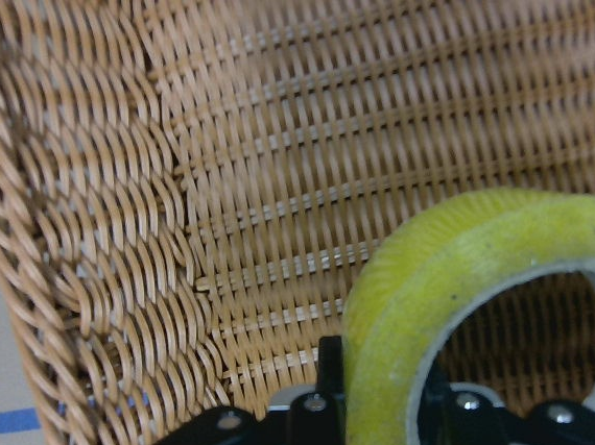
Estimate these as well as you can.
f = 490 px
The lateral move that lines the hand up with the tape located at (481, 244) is 2.2 cm right.
